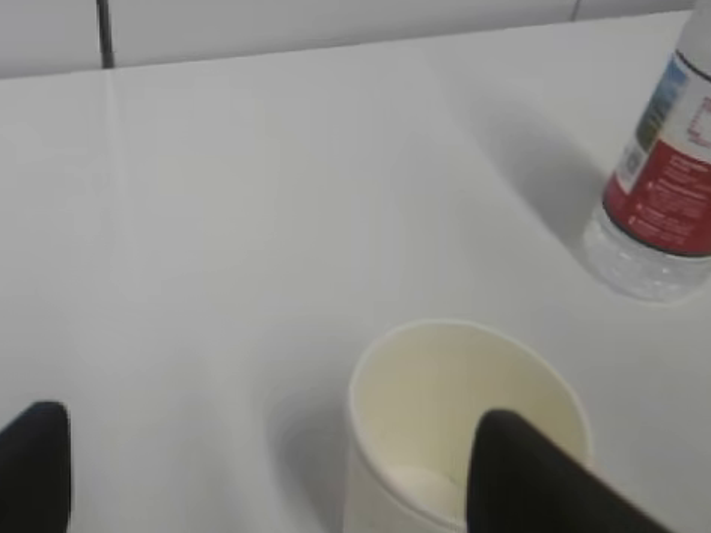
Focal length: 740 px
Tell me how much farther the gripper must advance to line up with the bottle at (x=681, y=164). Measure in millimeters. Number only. 207
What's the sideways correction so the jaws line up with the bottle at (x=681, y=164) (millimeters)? 173 right
